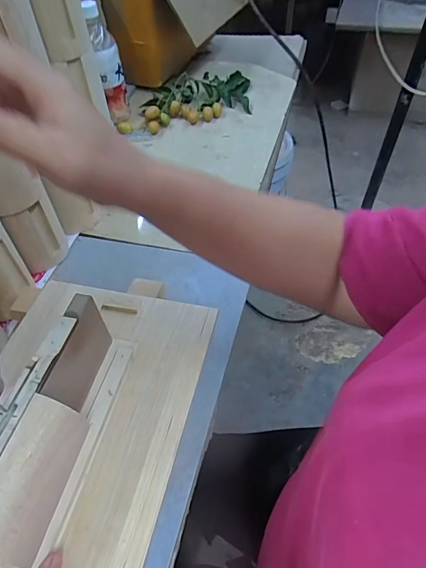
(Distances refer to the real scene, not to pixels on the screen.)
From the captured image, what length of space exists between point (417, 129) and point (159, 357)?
6.921 ft

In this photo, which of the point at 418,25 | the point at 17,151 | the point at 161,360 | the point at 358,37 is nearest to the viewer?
the point at 17,151

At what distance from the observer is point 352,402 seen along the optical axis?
0.238 metres

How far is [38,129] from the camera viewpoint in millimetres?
219

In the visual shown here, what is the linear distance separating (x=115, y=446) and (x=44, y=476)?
3.18 inches

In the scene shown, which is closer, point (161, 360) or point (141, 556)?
point (141, 556)

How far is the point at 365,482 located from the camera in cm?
20.0

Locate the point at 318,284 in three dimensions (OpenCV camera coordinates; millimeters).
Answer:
(83, 1, 315)

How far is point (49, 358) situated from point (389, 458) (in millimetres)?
237

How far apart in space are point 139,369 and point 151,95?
587 millimetres

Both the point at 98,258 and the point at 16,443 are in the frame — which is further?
the point at 98,258

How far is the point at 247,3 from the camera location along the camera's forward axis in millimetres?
854

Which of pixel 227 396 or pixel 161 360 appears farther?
pixel 227 396

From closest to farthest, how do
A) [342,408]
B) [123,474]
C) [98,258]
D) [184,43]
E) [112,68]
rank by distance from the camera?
[342,408]
[123,474]
[98,258]
[112,68]
[184,43]

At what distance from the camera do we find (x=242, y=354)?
118.1 cm

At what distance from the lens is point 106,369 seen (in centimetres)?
37.0

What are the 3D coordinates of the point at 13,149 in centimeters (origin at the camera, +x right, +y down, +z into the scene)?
(-11.0, -7.4, 21.6)

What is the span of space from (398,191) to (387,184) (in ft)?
0.206

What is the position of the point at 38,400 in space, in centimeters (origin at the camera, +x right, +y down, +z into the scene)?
(-12.6, 8.5, 27.7)

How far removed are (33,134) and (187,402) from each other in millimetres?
256

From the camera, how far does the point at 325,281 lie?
31.2 centimetres

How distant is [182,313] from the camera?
0.425 meters

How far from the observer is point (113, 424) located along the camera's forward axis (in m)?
0.345
